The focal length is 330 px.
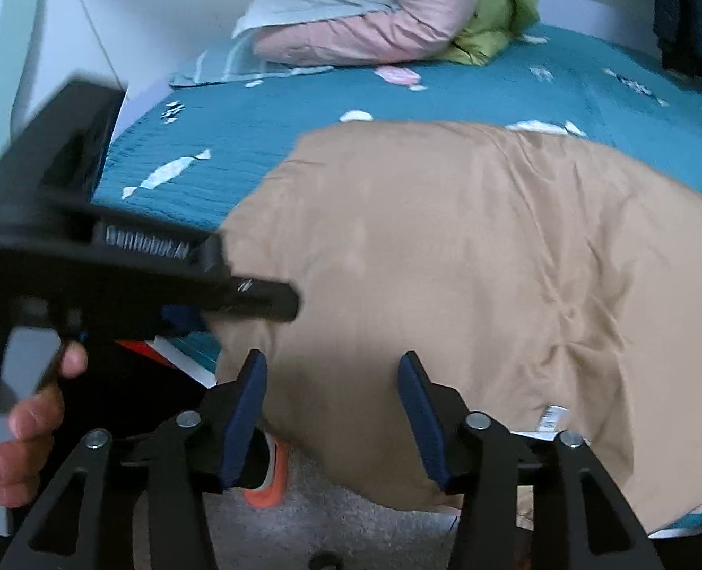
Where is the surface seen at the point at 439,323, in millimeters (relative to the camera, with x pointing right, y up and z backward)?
(40, -17, -145)

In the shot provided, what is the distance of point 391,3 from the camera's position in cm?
40.7

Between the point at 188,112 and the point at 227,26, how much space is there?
479 mm

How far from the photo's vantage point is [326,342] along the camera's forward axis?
14.9cm

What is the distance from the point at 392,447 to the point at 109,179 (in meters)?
0.664

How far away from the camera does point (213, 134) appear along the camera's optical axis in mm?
459

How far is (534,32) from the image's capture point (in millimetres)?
581

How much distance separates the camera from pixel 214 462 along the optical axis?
0.064m

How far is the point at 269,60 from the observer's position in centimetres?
54.9

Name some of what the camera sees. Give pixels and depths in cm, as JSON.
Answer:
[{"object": "tan garment", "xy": [490, 271], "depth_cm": 15.6}]

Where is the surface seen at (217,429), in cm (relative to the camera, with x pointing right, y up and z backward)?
(-3.5, -3.8, -7.5)

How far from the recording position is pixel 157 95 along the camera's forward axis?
2.141 feet

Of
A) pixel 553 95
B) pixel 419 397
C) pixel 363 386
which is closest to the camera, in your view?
pixel 419 397

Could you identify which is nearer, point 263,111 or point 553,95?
point 553,95

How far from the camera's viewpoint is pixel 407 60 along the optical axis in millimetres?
461

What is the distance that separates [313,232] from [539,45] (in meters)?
0.770

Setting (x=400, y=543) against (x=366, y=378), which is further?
(x=400, y=543)
